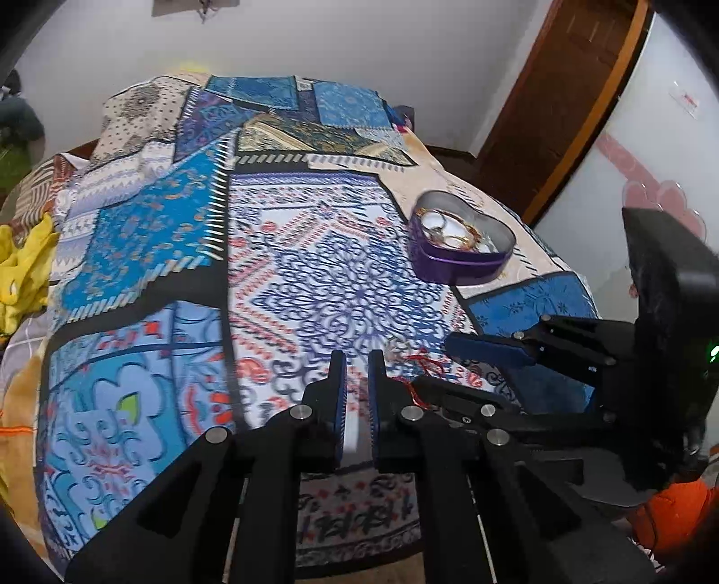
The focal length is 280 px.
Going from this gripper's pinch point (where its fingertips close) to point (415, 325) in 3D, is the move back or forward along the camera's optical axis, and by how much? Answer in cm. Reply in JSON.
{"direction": "forward", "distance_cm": 5.8}

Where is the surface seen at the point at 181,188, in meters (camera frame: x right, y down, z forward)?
(-0.169, -0.096, 0.209)

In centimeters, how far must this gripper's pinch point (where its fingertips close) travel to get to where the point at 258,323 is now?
6.2

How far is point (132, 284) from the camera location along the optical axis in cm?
15.3

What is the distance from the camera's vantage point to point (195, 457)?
0.175ft

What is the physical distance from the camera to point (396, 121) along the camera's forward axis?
26.21 inches

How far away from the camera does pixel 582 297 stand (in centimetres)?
24.4

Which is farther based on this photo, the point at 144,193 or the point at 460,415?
the point at 144,193

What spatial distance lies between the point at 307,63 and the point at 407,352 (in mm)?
1485

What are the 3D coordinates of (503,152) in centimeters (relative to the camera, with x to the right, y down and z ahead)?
(109.4, -104.9, 171.5)

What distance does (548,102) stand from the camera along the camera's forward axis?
1220 millimetres

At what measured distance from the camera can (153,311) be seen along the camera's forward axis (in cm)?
12.3

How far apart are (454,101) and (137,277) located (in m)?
2.074

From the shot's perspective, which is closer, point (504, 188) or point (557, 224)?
point (557, 224)

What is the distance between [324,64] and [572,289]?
148.3cm

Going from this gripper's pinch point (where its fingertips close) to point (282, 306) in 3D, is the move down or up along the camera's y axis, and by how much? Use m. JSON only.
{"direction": "up", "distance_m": 0.024}

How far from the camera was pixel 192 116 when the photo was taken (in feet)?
1.172

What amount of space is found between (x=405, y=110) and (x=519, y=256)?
1.399 m

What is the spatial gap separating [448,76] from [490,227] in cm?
177.9

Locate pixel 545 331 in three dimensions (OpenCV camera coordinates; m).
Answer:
(0.119, 0.027, 0.147)

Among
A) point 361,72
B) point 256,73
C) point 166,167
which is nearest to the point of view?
point 166,167

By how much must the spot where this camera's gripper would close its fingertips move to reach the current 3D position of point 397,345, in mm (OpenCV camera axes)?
(25, 1, 46)

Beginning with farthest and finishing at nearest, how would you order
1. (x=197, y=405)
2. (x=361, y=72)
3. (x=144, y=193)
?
(x=361, y=72)
(x=144, y=193)
(x=197, y=405)

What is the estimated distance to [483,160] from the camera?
1.919 m

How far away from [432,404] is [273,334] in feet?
0.317

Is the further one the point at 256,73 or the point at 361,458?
the point at 256,73

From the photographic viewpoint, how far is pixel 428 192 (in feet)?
0.827
